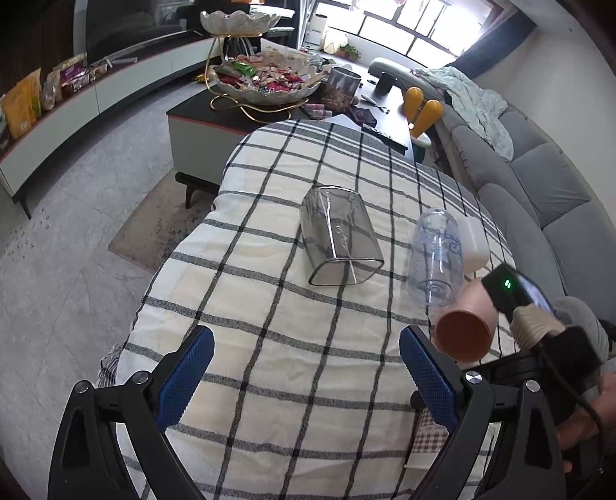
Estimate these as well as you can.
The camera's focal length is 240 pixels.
**Work out whether the spot at (x=364, y=187) or the white cup at pixel (x=472, y=242) is the more distant one.**
the spot at (x=364, y=187)

**For this image, determine the depth of the spot at (x=235, y=141). Round it.**
54cm

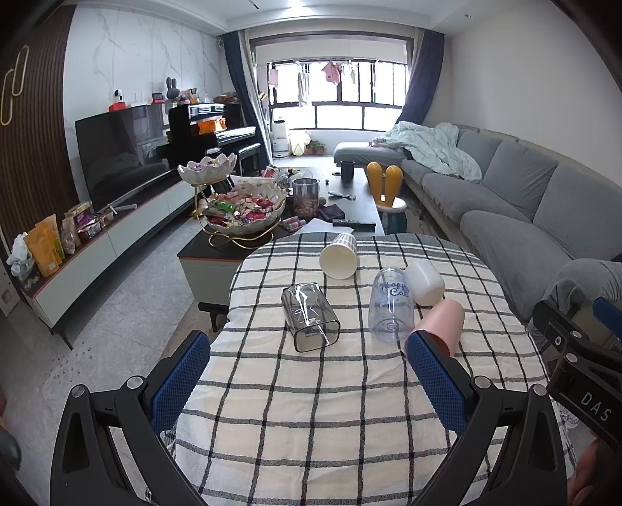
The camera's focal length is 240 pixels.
**Work out whether the table at pixel (x=311, y=409) or the spot at (x=364, y=69) is the more distant one.**
the spot at (x=364, y=69)

**For this image, determine the depth of the spot at (x=343, y=125). Round it.**
420cm

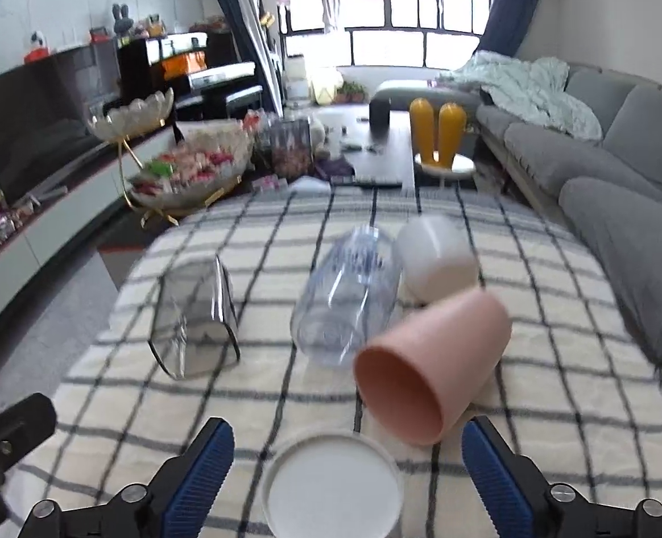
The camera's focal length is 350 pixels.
**Work out whether the spot at (x=401, y=129) or the checked worktop at pixel (x=541, y=393) is the more distant one.**
the spot at (x=401, y=129)

**For this image, determine the depth of the pink cup at pixel (x=430, y=362). Round it.**
18cm

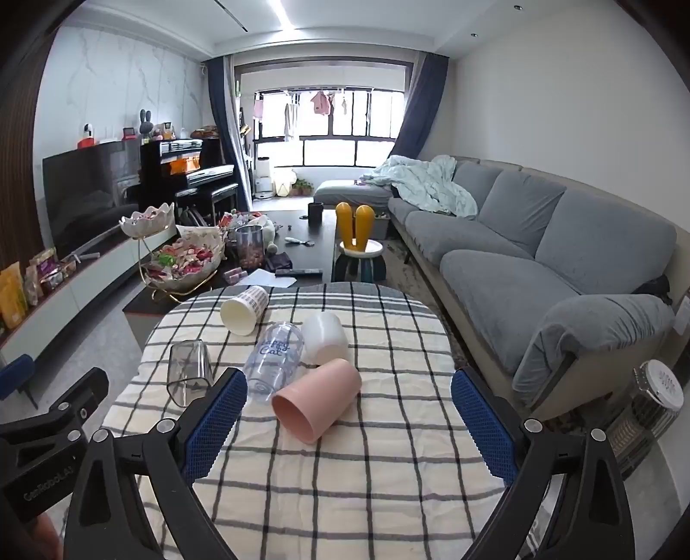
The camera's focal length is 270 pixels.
**Work out whether the checked counter at pixel (x=388, y=465) or the white cup at pixel (x=324, y=336) is the more distant one.**
the white cup

**For this image, determine the depth of the pink cup at pixel (x=317, y=399). Round it.**
29cm

